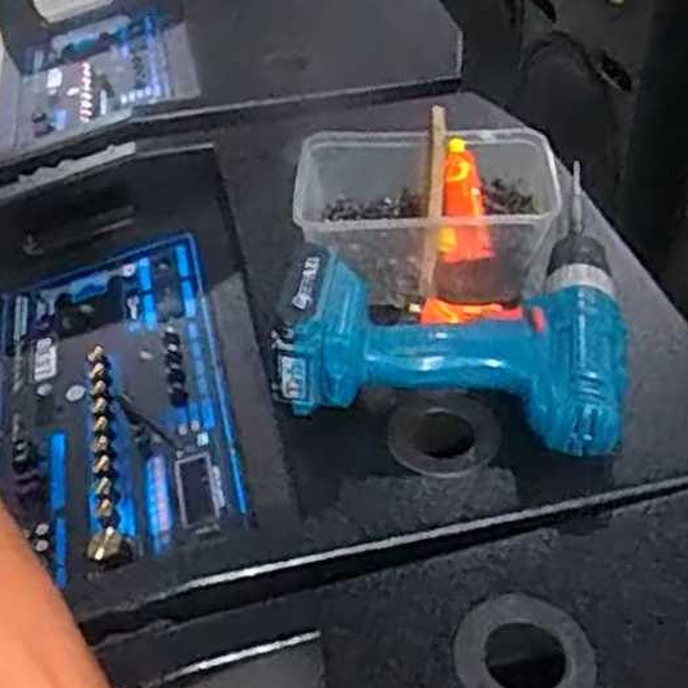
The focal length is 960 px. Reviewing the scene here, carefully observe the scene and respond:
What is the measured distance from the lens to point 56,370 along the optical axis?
0.768 m

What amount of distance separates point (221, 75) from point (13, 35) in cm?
34.3

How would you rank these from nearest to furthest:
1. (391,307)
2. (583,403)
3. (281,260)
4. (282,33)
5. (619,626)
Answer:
(619,626) < (583,403) < (391,307) < (281,260) < (282,33)

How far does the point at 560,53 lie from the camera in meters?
1.632

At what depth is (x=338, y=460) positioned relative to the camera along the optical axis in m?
0.570

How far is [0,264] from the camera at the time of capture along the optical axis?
866 millimetres

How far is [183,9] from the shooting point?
3.674ft

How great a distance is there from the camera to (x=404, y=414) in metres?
0.595

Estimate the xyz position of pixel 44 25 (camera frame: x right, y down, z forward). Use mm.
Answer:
(-377, -402, 1199)

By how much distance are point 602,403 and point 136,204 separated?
48.9cm

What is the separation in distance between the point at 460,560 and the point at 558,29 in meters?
1.301

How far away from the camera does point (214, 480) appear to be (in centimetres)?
65.5

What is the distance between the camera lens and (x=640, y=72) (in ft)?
4.756

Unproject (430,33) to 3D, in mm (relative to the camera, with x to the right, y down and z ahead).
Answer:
(88, -318, 980)

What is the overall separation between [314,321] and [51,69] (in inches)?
29.99

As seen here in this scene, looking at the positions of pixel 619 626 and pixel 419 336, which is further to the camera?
pixel 419 336

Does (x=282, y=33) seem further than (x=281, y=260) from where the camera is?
Yes

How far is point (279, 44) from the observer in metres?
1.014

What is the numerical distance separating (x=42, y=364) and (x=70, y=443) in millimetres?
96

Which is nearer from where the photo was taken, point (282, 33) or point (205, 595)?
point (205, 595)

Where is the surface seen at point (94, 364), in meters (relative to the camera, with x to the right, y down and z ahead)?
(-0.196, 0.016, 0.748)

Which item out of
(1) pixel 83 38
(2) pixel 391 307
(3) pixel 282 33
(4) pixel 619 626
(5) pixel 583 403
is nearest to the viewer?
(4) pixel 619 626

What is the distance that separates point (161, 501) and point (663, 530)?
0.325 m
